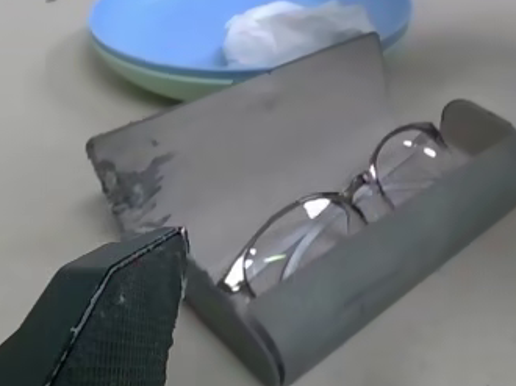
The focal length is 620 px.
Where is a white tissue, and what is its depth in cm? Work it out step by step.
Pixel: (274, 35)
Endpoints: (224, 51), (357, 6)
Apparent span = sqrt((357 - 224)^2 + (51 - 6)^2) = 140 px
Actual span: about 7.4 cm
Depth = focal length * actual span / apparent span = 620 * 7.4 / 140 = 32.8 cm
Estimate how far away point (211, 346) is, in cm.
20.1
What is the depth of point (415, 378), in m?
0.193
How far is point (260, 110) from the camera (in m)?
0.265
